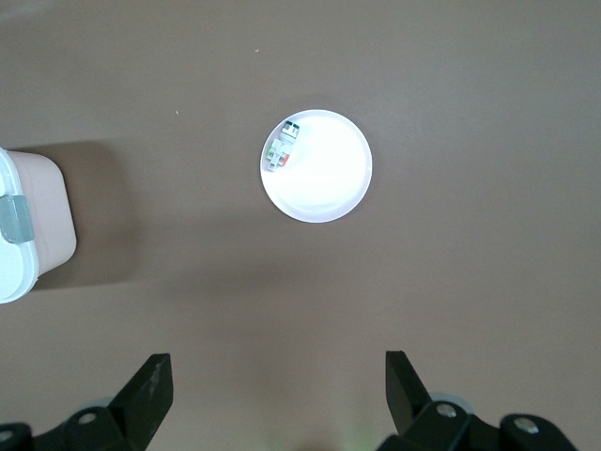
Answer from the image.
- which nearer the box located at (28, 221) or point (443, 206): box located at (28, 221)
